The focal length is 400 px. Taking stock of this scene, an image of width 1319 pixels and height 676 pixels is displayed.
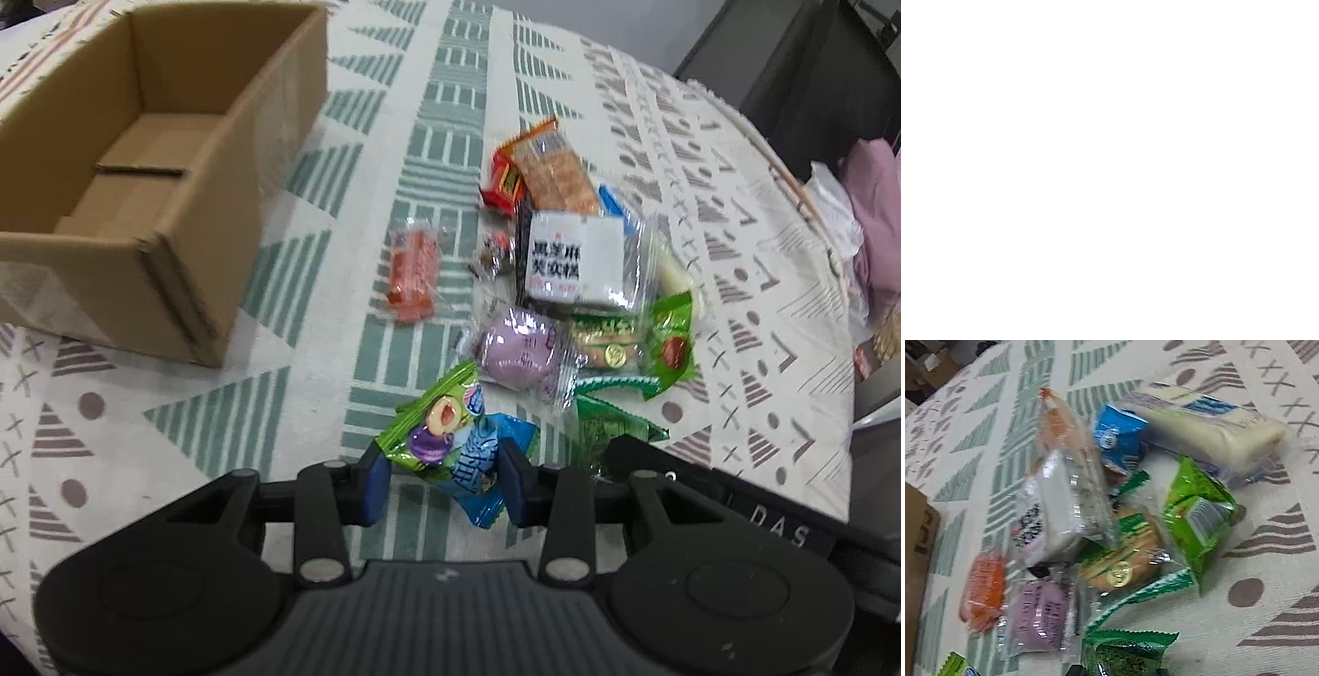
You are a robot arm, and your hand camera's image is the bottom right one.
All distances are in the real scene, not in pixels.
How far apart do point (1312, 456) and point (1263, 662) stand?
11.4 centimetres

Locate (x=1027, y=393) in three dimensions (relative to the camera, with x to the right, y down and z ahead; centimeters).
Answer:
(-9.3, -13.1, 42.8)

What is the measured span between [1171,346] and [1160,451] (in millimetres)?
127

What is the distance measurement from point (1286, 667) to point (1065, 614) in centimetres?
11.2

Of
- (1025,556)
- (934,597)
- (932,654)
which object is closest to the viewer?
(1025,556)

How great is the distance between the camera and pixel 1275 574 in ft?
0.554

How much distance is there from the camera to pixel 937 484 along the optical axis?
42.4cm

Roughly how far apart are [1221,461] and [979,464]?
0.268 metres

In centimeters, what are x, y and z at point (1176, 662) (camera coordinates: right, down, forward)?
(3.0, 6.9, 16.9)

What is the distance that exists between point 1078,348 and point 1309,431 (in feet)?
0.969

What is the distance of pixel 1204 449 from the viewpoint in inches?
8.26

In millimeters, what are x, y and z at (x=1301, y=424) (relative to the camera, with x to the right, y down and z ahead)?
(109, -53, 212)

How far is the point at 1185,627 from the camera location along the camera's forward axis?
0.581ft

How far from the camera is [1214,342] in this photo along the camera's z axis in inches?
11.76

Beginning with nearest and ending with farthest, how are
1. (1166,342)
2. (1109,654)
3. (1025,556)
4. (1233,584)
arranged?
1. (1109,654)
2. (1233,584)
3. (1025,556)
4. (1166,342)

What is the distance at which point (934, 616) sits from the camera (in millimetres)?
287

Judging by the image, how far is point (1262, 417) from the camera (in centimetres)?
20.7

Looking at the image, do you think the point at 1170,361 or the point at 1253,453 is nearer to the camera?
the point at 1253,453

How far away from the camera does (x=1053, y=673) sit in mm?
201

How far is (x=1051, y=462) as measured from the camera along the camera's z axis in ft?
0.703

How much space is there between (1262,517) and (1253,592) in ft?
0.135

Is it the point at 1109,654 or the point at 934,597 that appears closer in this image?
the point at 1109,654

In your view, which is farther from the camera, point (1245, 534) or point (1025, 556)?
point (1025, 556)
